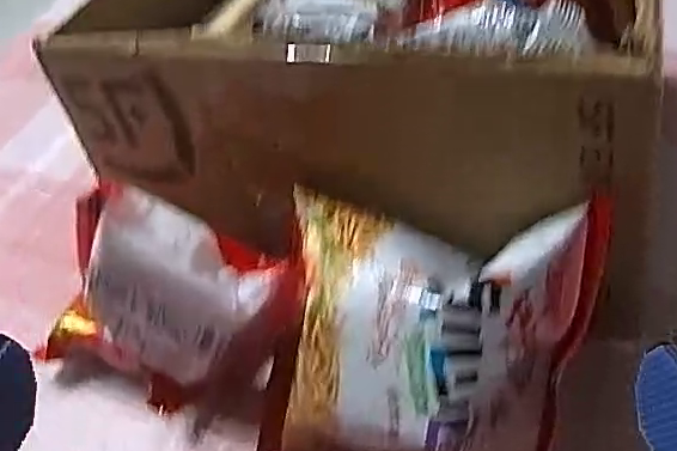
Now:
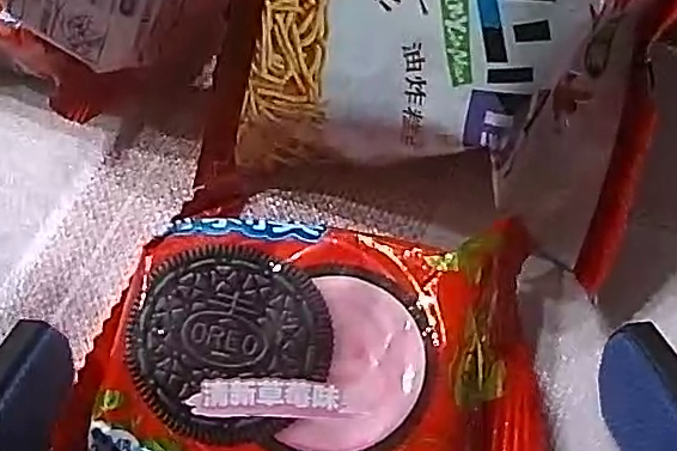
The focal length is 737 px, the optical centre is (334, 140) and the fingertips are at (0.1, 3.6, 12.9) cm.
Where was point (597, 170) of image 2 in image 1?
[527, 450]
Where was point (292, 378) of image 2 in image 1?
out of view
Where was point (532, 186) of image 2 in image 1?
out of view
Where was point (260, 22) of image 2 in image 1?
[295, 364]
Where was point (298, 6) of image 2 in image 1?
[319, 359]
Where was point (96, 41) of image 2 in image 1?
[180, 365]
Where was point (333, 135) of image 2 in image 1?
[345, 438]
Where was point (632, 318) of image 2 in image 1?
out of view
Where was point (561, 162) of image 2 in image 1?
[499, 448]
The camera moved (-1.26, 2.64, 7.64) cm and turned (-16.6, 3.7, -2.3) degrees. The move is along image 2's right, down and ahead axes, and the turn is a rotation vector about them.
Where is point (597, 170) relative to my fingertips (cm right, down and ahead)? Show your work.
In image 1: (527, 450)
Lens distortion: large, but it has little effect on this depth
With the camera's turn undone = (527, 450) rotated by (16.6, -3.7, 2.3) degrees = (457, 224)
Parallax in x = 457 − 597 = -140 px
Pixels from centre = 457 − 334 = 123 px
Depth = (focal length × move right − pixels from centre × move ahead) / parallax = (737 × (-1.26) − 123 × 7.64) / (-140) = (-928.62 − 939.72) / (-140) = -1868.34 / (-140) = 13.3 cm
Right of the camera ≈ 5.0 cm
Down from the camera ≈ 0.6 cm
From the fingertips = (right, down, depth) − fingertips = (5.0, 0.6, 13.3) − (0.1, 3.6, 12.9) = (4.9, -3.0, 0.4) cm
If I closed now, would that point be between the fingertips? no
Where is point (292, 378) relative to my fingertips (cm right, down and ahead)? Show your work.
In image 1: out of view, so can't triangulate
Depth ≈ 11.4 cm
Right of the camera = (x − centre x) × depth / focal length = (292 − 334) × 11.4 / 737 = -0.6 cm
Down from the camera = (y − centre y) × depth / focal length = (378 − 140) × 11.4 / 737 = 3.7 cm
From the fingertips = (right, down, depth) − fingertips = (-0.6, 3.7, 11.4) − (0.1, 3.6, 12.9) = (-0.7, 0.1, -1.5) cm
If I closed now, would that point be between the fingertips? yes
